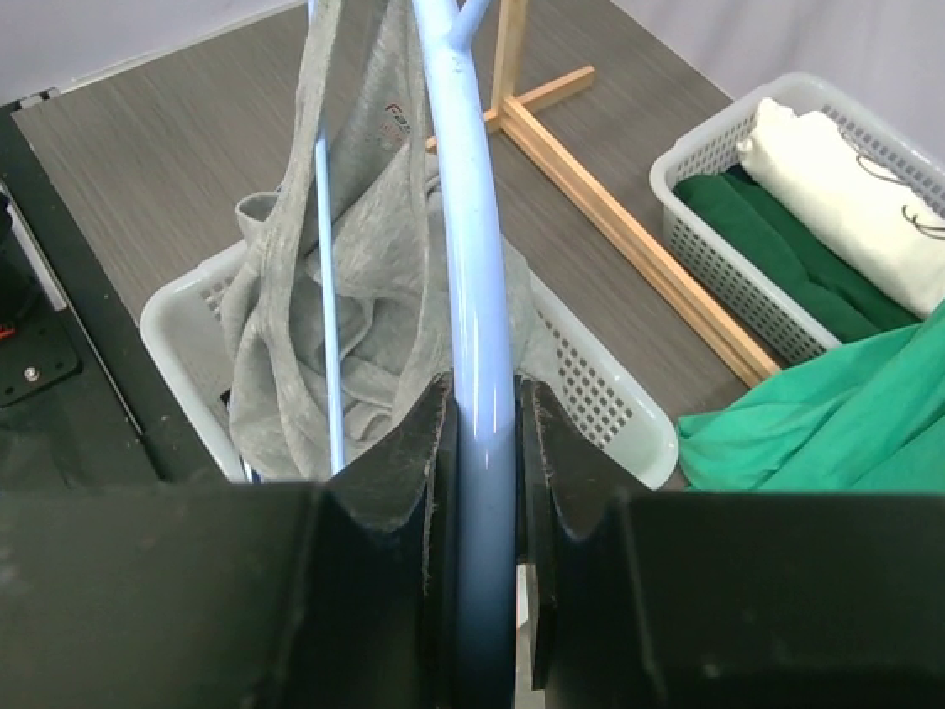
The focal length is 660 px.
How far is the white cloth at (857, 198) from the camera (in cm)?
59.0
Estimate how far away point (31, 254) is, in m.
0.613
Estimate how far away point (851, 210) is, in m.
0.601
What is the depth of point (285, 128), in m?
0.720
